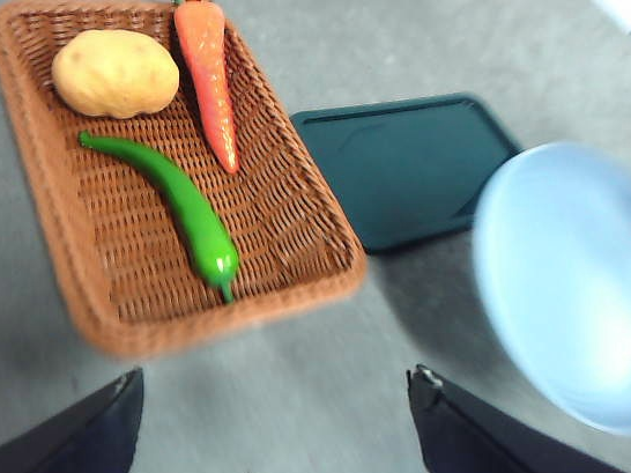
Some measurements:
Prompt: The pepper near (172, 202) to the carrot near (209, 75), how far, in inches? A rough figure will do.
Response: Just about 5 inches.

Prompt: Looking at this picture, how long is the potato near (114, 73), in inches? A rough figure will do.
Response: close to 4 inches

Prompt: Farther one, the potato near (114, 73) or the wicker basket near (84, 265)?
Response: The potato, I'd say.

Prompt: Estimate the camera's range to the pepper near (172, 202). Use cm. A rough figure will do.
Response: Roughly 37 centimeters from the viewpoint.

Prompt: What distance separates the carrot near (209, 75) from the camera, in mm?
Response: I'd say 419 millimeters.

